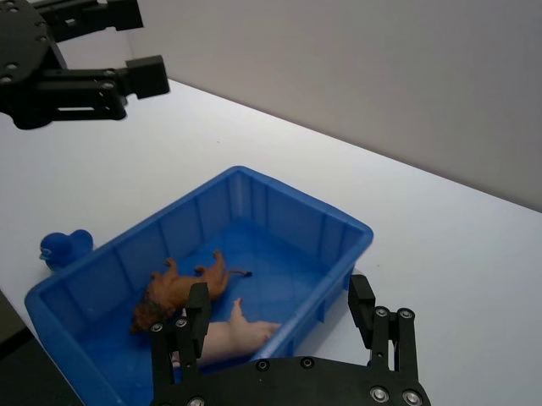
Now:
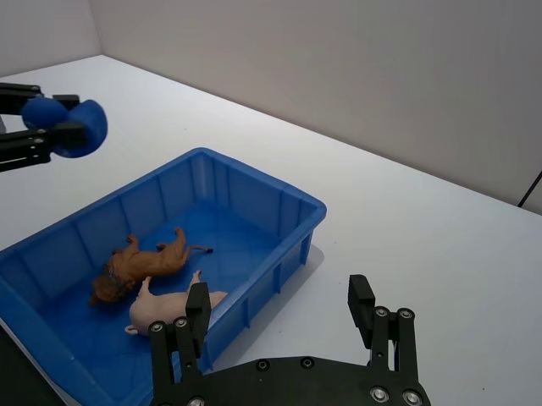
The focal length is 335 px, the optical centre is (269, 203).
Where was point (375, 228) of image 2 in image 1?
[422, 251]
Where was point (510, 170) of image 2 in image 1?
out of view
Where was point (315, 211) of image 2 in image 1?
[362, 236]
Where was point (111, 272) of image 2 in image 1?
[152, 299]
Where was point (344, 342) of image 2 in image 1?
hidden
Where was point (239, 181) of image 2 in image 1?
[278, 202]
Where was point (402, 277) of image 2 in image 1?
[456, 306]
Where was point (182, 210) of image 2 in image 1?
[219, 230]
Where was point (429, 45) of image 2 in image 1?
[481, 53]
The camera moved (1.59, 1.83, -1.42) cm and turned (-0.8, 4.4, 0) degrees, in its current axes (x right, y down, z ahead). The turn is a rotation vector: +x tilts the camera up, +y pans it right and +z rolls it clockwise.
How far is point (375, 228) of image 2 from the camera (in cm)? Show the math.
Same point in image 1: (422, 251)
Lens distortion: small
With the camera's turn undone = (422, 251) rotated by (0.8, -4.4, 0) degrees = (392, 245)
Disparity in x = 392 - 375 = 17 px
Pixels from centre = 392 - 269 = 123 px
Depth = (focal length * move right - pixels from centre * move ahead) / disparity = (335 * 1.59 - 123 * (-1.42)) / 17 = (532.65 - (-174.66)) / 17 = 707.31 / 17 = 41.6 cm
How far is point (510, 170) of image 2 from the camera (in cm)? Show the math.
Same point in image 1: out of view, so can't triangulate
Estimated depth: about 44.4 cm
